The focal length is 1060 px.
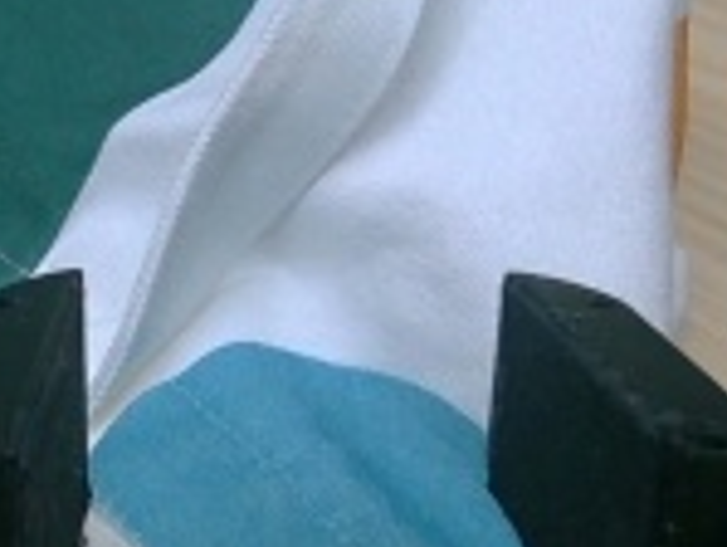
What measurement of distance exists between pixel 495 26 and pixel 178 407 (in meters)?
0.088

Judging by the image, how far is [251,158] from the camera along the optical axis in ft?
0.584

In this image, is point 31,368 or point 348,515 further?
point 348,515

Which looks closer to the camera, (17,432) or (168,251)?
(17,432)

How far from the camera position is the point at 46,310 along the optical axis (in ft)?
0.306

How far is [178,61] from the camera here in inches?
8.56

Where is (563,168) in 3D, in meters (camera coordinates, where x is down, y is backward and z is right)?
(-0.018, -0.186, 0.033)

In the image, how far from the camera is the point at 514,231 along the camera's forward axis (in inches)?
7.15

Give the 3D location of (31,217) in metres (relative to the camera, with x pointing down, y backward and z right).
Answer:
(-0.011, -0.208, -0.067)

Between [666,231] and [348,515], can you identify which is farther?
[666,231]

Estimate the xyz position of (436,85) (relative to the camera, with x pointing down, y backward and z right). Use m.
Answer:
(-0.033, -0.191, 0.012)

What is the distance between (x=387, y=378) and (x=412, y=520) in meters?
0.025

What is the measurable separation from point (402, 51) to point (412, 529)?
8.2cm

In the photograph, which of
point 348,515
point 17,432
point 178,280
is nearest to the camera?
point 17,432

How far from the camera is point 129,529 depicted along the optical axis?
0.515ft

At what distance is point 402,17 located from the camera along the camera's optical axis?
186 millimetres

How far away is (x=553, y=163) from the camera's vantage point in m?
0.186

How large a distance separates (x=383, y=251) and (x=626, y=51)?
0.183 feet

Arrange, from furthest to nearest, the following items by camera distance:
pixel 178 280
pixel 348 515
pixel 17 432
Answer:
pixel 178 280, pixel 348 515, pixel 17 432

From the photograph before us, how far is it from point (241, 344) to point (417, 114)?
0.166 feet

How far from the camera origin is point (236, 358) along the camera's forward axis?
0.174m

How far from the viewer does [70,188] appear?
0.208m
